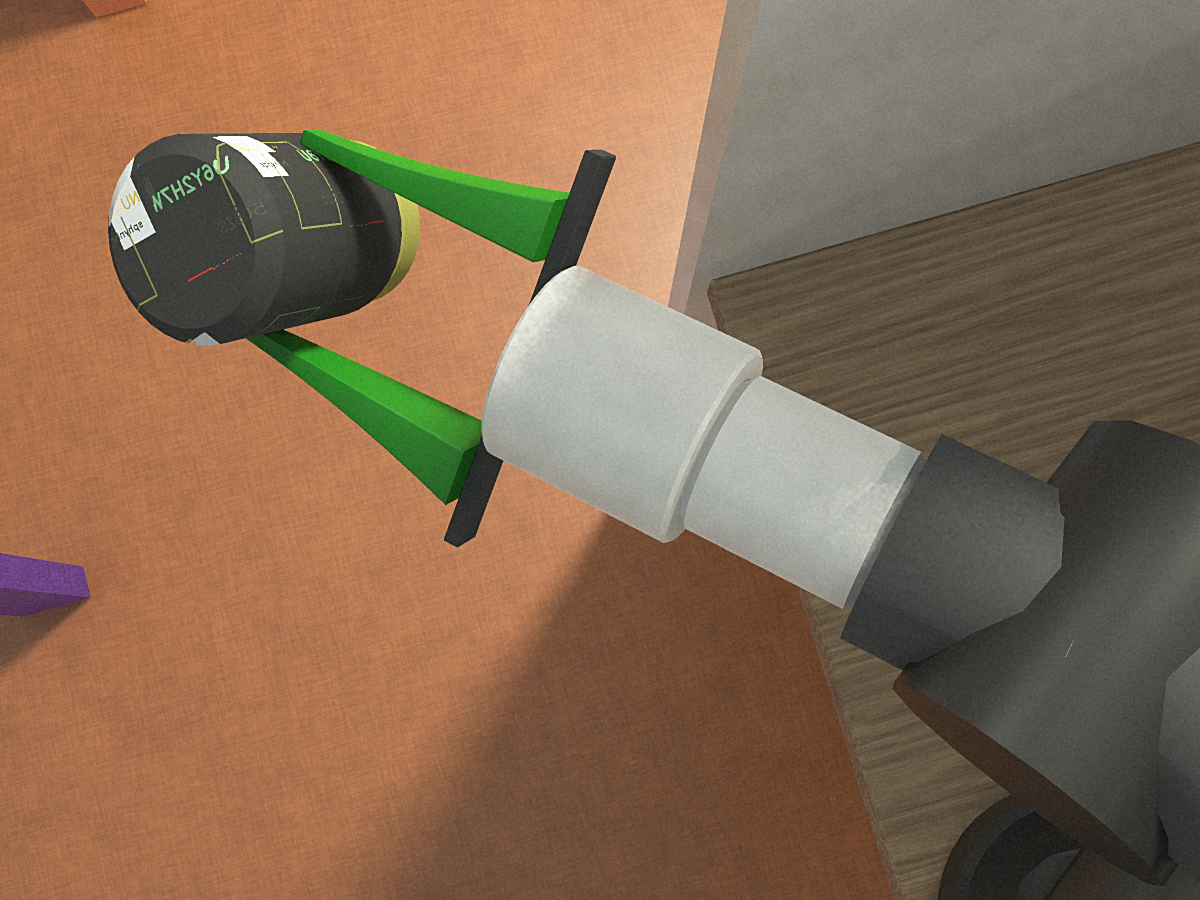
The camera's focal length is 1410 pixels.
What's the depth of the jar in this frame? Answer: About 41.2 cm.
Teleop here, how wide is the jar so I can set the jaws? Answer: About 6.2 cm.
